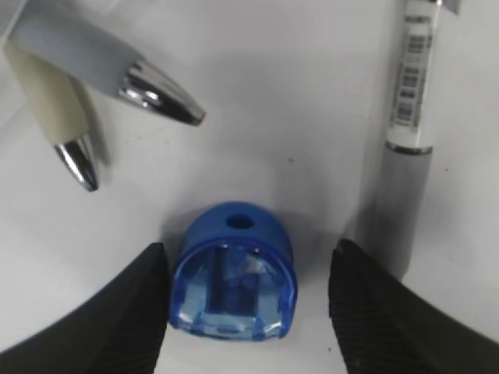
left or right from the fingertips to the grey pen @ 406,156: right
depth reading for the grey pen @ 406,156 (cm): 9.7
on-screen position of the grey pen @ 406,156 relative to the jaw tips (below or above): above
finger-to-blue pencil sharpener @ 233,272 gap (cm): 1.6
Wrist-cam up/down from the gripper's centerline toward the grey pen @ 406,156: up
